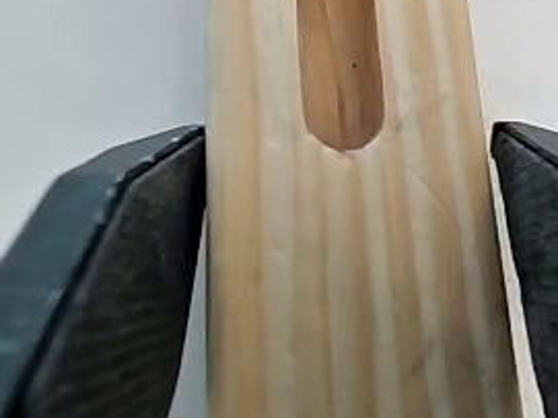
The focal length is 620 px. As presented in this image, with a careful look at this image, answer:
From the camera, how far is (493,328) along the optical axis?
0.086m

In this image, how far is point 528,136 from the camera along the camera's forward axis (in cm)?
8.4

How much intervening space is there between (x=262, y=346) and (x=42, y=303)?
0.108ft

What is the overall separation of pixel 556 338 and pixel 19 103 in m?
0.094

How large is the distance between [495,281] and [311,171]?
3.0cm

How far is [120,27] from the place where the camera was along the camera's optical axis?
0.116 m

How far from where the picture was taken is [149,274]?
0.078 metres

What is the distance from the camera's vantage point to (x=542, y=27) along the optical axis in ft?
0.361

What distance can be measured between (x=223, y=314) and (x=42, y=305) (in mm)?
30

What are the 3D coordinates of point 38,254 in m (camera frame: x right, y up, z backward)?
(-0.024, -0.004, -0.066)

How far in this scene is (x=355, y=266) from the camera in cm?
8.7

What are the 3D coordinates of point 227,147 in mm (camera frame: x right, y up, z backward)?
(-7, 9, -89)

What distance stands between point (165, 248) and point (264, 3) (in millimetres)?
40

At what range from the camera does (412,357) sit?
8.5cm

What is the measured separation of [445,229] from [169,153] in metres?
0.039

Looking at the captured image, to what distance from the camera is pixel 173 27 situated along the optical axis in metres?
0.117

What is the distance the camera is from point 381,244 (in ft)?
0.285

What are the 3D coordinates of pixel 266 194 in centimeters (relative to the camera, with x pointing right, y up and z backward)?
(-0.2, 0.2, -8.8)
